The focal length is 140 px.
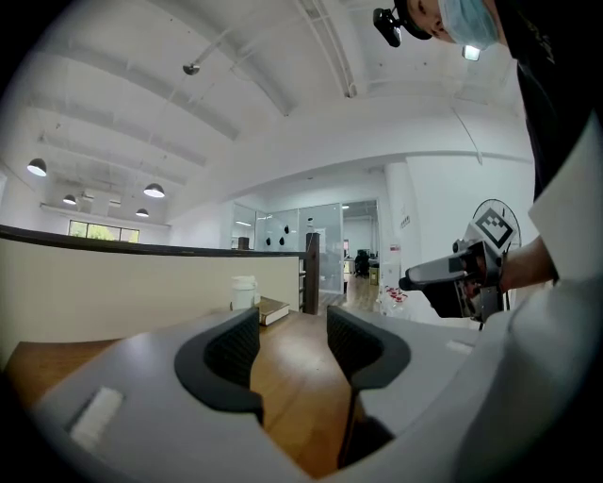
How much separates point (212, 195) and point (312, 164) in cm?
257.8

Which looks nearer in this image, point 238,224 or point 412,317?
point 412,317

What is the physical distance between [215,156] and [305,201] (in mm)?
2890

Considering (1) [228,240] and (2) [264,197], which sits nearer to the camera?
(1) [228,240]

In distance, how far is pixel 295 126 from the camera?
207.9cm

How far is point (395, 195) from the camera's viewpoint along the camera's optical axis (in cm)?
224.7

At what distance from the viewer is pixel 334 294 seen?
3.300 meters

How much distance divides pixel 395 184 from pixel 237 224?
152.24 inches

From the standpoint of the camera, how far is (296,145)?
2019 millimetres

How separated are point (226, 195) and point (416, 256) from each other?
11.143 ft

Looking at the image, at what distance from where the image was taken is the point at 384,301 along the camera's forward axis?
5.485 feet

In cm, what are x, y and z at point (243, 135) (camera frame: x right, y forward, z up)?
(-128.7, 276.5, 241.7)

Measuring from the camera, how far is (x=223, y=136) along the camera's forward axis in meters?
2.682

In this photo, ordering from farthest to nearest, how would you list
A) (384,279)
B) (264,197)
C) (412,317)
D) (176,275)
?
1. (264,197)
2. (384,279)
3. (412,317)
4. (176,275)

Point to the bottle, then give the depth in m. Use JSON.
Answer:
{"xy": [243, 292], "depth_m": 0.393}

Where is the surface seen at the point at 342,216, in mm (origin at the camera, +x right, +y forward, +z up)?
(1148, 3608, 585)

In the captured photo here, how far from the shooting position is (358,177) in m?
3.404

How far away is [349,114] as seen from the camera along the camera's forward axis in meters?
1.650
